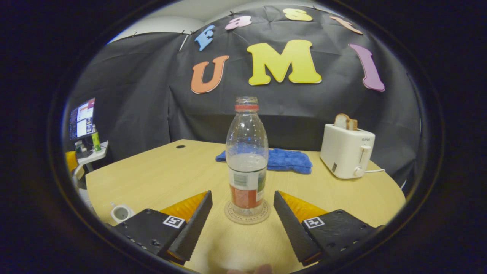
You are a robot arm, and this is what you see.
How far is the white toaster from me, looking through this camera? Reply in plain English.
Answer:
The camera is separated from the white toaster by 0.249 m.
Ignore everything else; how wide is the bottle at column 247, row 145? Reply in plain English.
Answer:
The true width of the bottle at column 247, row 145 is 0.056 m.
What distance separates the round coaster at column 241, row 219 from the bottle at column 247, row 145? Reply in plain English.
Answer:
A straight line from the round coaster at column 241, row 219 to the bottle at column 247, row 145 would be 0.164 m long.
